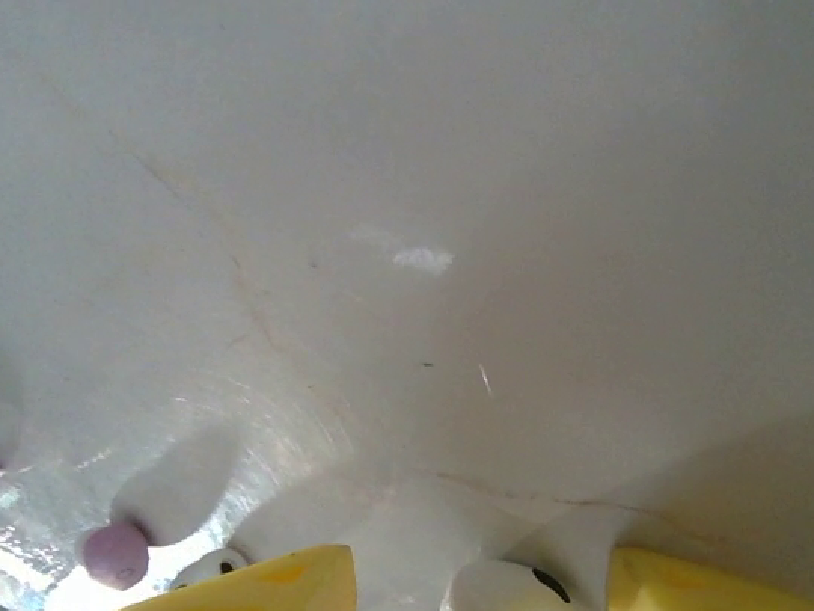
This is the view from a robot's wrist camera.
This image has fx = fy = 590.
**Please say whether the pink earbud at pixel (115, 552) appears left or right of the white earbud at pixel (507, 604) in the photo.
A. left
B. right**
A

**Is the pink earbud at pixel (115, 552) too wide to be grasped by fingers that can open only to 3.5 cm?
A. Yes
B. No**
B

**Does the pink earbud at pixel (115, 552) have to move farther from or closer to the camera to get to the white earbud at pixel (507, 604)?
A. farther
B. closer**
B

